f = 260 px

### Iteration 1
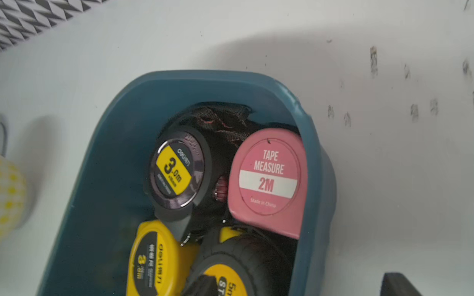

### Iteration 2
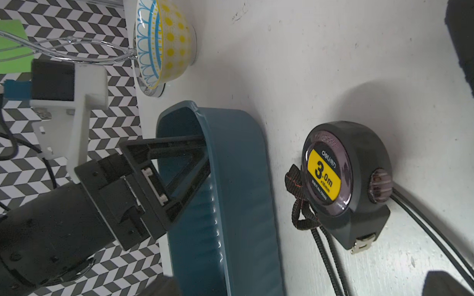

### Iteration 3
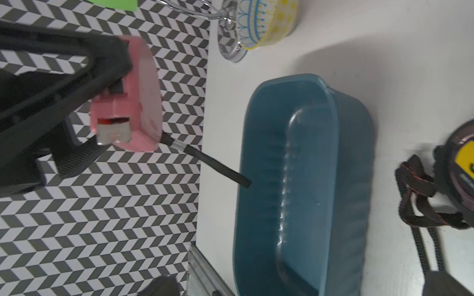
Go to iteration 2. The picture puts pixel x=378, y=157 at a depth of thirteen centimetres.
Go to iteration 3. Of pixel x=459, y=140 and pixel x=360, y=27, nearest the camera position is pixel x=459, y=140.
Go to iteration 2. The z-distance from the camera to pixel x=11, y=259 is twenty-one centimetres.
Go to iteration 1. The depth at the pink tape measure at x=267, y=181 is fourteen centimetres.
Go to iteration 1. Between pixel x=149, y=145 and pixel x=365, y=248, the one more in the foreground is pixel x=365, y=248.
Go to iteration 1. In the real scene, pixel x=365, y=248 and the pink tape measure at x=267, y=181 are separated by seven centimetres, point to point.
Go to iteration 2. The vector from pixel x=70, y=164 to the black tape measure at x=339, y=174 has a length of twenty centimetres.
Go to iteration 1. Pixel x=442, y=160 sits twelve centimetres from the camera.
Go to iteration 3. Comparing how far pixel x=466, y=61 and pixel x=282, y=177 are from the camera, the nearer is pixel x=466, y=61.
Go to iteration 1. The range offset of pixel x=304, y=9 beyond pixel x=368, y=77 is four centimetres.
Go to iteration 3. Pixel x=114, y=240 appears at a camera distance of sixty-five centimetres.
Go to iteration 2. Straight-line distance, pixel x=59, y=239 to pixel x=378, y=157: twenty-three centimetres.
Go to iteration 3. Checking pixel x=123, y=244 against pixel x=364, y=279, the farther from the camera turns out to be pixel x=123, y=244.
